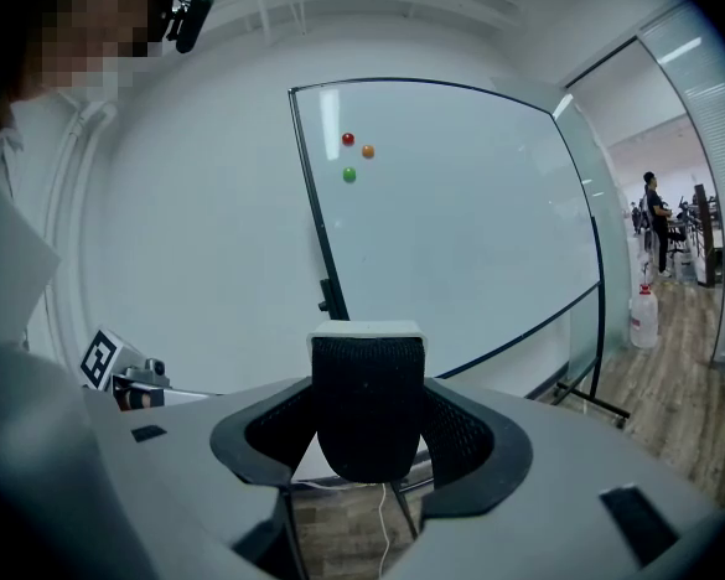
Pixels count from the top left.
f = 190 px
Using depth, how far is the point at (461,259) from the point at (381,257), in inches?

8.2 inches

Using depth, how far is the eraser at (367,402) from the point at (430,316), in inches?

15.0 inches

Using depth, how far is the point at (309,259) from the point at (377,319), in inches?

8.0 inches

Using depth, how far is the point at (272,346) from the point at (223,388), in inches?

8.5 inches

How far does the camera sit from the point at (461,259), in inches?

16.9 inches

